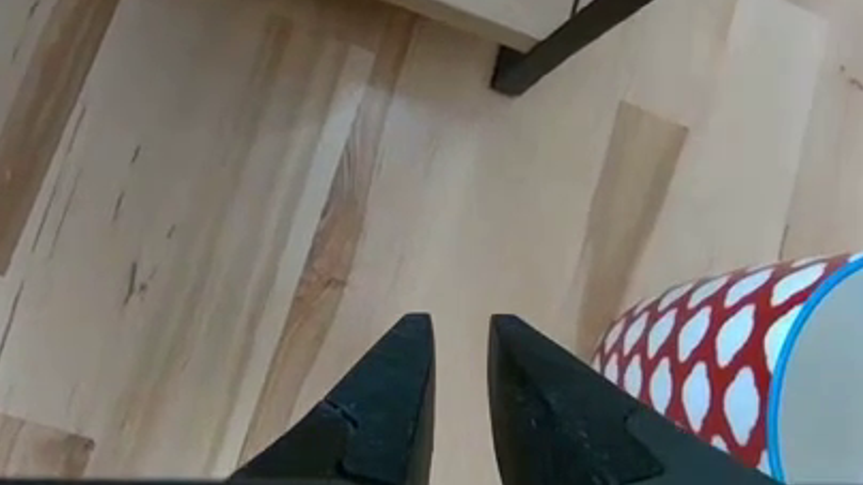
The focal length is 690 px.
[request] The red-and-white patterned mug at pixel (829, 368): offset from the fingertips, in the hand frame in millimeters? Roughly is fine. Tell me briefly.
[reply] That's 116 millimeters to the right, 55 millimeters down and 83 millimeters forward.
